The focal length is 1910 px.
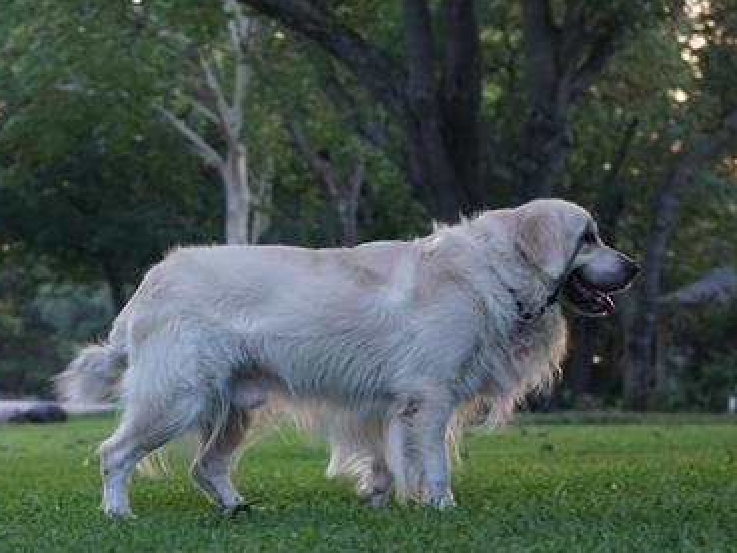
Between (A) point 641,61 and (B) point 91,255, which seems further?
(B) point 91,255

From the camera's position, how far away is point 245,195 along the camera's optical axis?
41.9m

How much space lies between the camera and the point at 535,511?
863 centimetres

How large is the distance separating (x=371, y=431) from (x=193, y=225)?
149 feet

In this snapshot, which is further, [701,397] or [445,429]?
[701,397]

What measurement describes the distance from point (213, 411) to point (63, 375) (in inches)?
45.2

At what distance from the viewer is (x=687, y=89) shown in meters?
37.8

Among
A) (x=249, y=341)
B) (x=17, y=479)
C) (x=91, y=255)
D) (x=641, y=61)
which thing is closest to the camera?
(x=249, y=341)

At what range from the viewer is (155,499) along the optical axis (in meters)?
10.5

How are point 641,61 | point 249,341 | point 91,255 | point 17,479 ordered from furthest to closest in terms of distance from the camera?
point 91,255
point 641,61
point 17,479
point 249,341

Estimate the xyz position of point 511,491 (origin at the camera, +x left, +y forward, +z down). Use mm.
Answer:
(-781, 10459, 1175)

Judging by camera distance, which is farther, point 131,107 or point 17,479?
point 131,107

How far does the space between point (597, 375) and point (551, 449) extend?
38.1 meters

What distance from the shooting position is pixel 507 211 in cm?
984

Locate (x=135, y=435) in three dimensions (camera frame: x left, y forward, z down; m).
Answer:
(1.13, 9.20, 0.77)

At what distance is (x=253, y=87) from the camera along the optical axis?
42115 millimetres

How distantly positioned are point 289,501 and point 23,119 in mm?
31974

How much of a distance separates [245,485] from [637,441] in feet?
30.2

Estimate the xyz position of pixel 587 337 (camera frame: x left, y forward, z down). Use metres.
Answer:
(-5.61, 48.99, 1.56)

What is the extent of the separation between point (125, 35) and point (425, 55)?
1665cm

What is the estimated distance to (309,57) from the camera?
1202 inches

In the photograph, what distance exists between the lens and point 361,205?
52.2 meters

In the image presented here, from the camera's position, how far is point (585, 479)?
1155 cm
